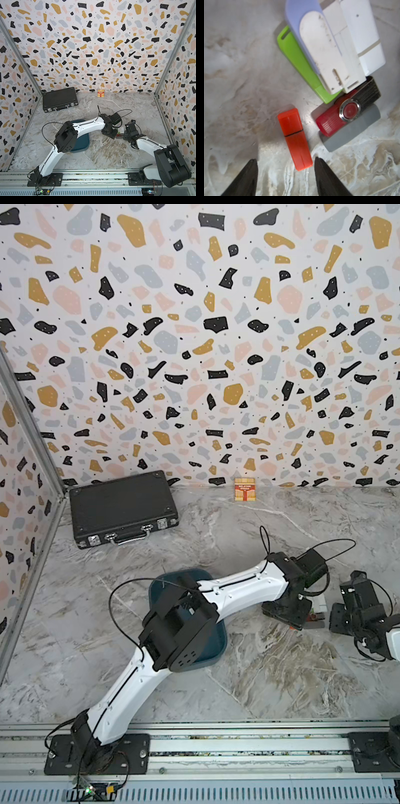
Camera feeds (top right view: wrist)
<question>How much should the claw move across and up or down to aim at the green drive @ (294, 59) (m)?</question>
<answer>right: 0.005 metres and up: 0.078 metres</answer>
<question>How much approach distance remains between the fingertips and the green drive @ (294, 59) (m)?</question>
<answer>0.011 metres</answer>
